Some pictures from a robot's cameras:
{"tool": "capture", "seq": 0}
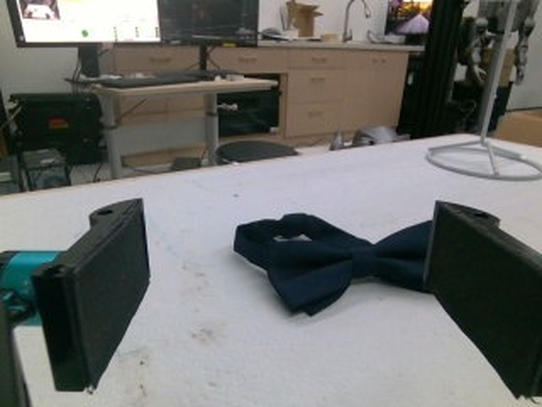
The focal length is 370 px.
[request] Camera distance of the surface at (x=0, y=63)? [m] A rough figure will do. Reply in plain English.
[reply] That's 2.4 m.
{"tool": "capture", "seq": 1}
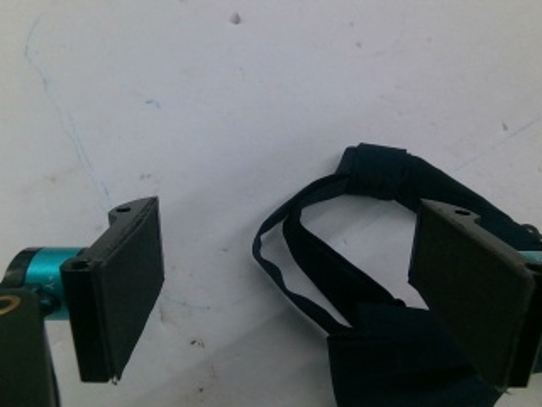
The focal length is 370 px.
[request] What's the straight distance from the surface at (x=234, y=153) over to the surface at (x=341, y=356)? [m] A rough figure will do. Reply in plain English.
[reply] Roughly 0.1 m in a straight line.
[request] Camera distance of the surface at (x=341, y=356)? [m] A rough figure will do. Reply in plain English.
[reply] The camera is 0.1 m from the surface at (x=341, y=356).
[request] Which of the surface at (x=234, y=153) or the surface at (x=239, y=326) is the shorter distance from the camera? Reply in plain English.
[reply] The closer one is the surface at (x=239, y=326).
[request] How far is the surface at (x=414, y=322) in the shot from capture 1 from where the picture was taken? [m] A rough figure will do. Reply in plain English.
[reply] I'd say 0.1 m.
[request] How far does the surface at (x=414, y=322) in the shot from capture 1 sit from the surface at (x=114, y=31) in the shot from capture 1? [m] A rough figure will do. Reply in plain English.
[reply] Best guess: 0.2 m.
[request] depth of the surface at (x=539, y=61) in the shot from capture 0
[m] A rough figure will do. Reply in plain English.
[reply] Estimated at 4.3 m.
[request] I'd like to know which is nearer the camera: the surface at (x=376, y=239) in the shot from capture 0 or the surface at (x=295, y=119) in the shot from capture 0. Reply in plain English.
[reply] The surface at (x=376, y=239) in the shot from capture 0 is closest.
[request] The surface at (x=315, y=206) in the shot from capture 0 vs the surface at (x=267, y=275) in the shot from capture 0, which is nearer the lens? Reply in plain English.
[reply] The surface at (x=267, y=275) in the shot from capture 0 is in front.
